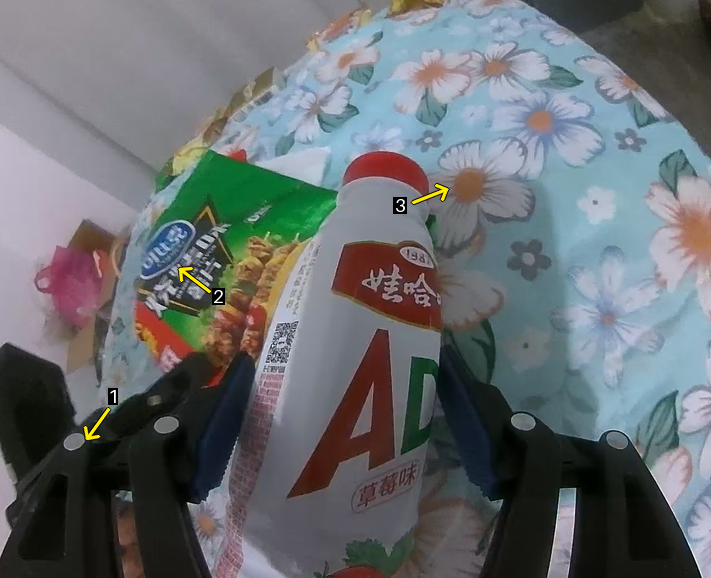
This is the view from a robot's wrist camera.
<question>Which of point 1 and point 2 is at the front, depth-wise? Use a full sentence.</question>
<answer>Weighing point 1 against point 2 for camera distance, the nearer is point 1.</answer>
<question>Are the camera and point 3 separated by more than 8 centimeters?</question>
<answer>Yes</answer>
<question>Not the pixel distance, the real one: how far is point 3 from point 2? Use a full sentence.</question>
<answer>A straight line from point 3 to point 2 would be 17 centimeters long.</answer>
